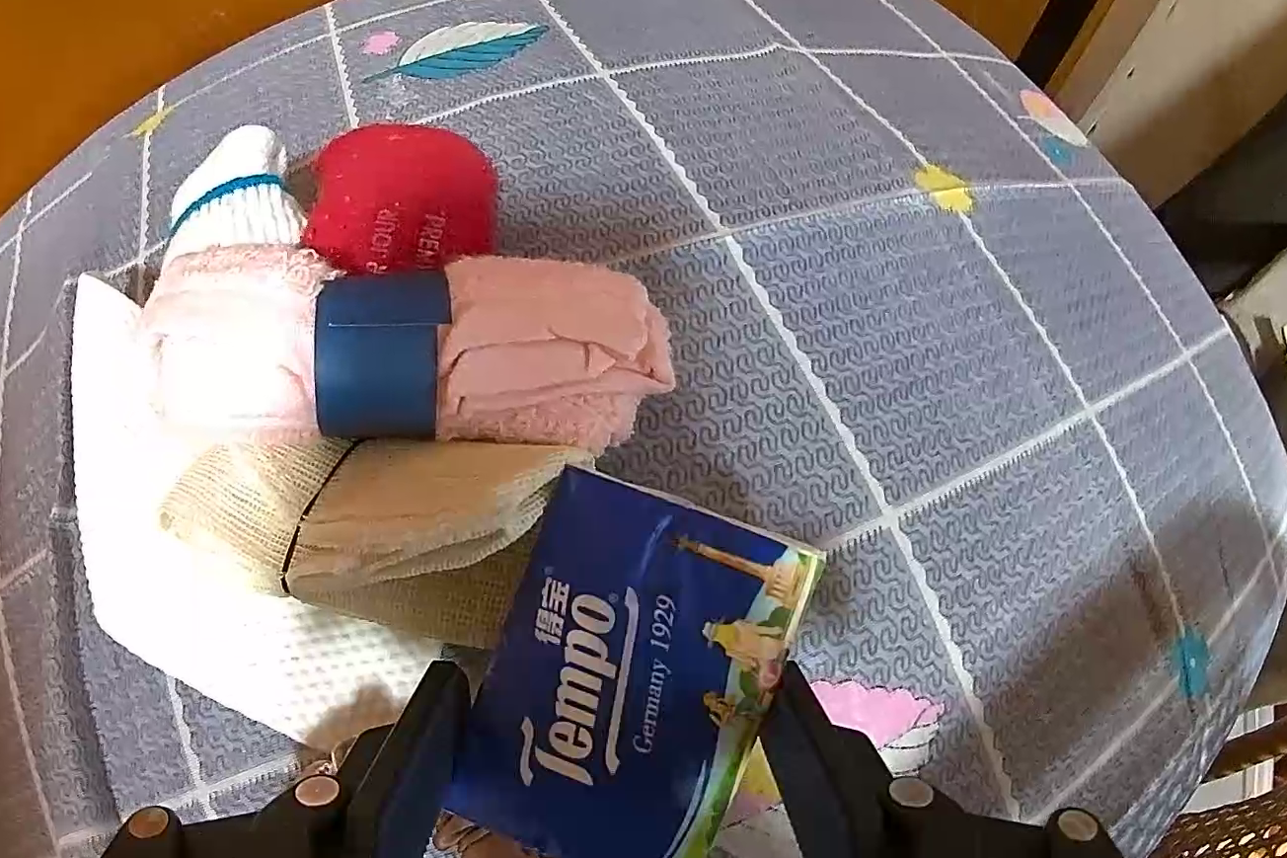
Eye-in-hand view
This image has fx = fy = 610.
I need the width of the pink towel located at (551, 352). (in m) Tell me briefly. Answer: 0.050 m
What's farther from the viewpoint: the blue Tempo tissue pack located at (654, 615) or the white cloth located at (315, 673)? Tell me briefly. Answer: The white cloth, by depth.
